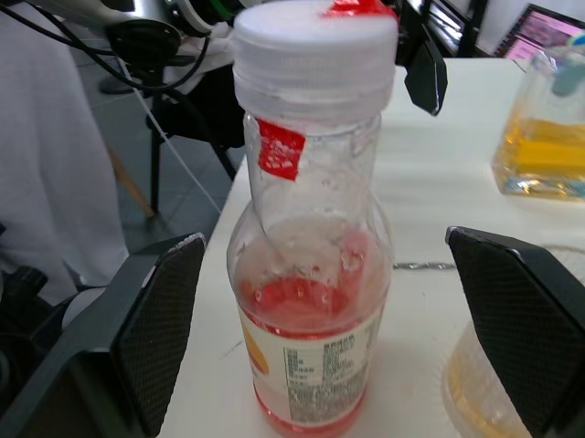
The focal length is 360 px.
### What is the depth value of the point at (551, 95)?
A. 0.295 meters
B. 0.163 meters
A. 0.295 meters

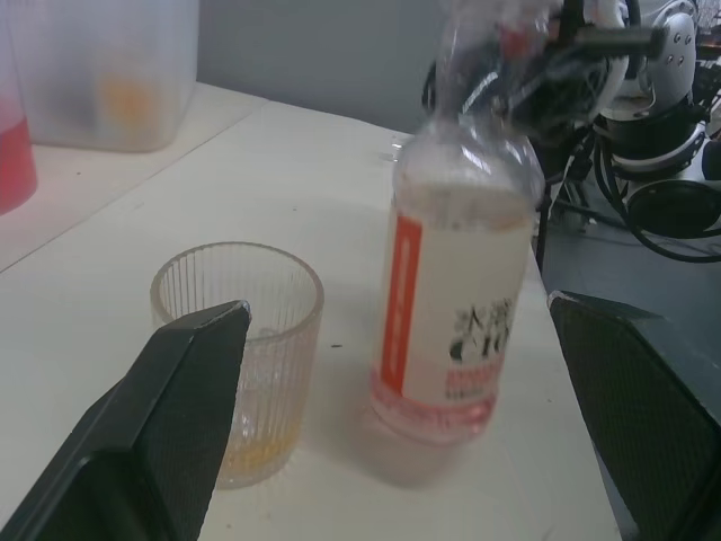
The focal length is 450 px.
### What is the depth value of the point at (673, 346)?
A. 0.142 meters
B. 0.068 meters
B. 0.068 meters

